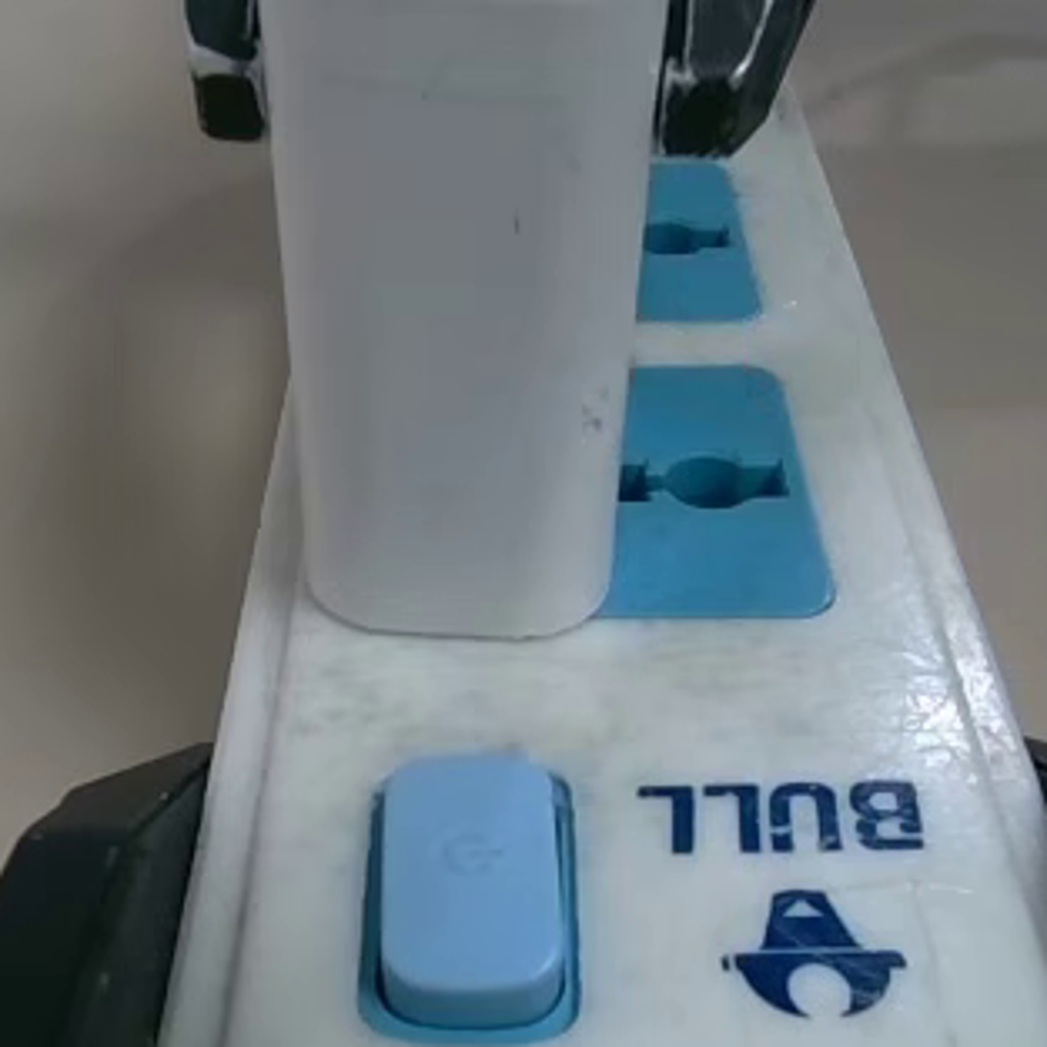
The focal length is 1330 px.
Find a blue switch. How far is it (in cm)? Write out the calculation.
Position in the image: (469, 958)
Endpoints: (369, 898), (570, 898)
Span in pixels = 570 − 369 = 201 px
True span ≈ 1.2 cm
Distance = focal length × true span / span in pixels = 1330 × 1.2 / 201 = 7.9 cm
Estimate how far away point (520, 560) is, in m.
0.09
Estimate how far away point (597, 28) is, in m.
0.07
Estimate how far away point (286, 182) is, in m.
0.08
